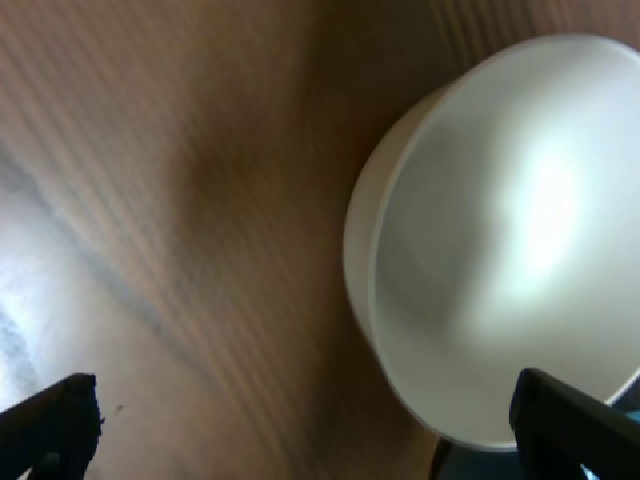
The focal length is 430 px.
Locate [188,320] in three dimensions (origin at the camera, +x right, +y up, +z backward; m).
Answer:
(-0.060, -0.037, -0.195)

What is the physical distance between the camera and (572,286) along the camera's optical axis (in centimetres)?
24.1

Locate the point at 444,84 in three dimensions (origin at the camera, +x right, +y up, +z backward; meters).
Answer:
(0.062, 0.077, -0.219)

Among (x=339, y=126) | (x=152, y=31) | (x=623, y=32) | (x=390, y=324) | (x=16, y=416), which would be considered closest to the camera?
(x=16, y=416)

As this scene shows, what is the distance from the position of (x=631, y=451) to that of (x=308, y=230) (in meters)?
0.16

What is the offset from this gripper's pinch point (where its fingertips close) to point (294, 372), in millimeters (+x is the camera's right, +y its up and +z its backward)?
(-7, -34, -125)

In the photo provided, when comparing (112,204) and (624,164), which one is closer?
(112,204)

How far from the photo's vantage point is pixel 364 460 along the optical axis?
0.25 m

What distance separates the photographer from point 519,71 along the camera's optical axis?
18.6cm

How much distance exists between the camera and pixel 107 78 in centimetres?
16.5

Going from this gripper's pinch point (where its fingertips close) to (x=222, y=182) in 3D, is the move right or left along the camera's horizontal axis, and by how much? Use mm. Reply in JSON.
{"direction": "left", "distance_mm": 37}

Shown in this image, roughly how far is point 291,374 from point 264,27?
163 millimetres

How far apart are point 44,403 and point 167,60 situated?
0.14 meters

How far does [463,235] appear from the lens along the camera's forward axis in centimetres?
24.1

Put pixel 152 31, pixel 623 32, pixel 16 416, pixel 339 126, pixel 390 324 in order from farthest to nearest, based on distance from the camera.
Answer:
pixel 623 32 > pixel 390 324 > pixel 339 126 > pixel 152 31 > pixel 16 416

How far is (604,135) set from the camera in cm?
21.1

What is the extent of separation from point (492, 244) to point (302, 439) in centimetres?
15.0

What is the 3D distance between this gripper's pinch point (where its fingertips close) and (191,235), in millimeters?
112

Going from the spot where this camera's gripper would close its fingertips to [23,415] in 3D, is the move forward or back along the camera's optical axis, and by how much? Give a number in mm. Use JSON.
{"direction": "back", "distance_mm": 26}

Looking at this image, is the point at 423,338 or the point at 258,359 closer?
the point at 258,359

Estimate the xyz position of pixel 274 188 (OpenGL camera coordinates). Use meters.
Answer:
(-0.021, 0.023, -0.198)

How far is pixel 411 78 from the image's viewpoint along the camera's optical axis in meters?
0.21

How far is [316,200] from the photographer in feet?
0.68

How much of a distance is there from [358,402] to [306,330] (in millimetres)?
55

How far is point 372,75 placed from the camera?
205mm

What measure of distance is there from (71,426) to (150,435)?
5.22 inches

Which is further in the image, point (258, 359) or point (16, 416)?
point (258, 359)
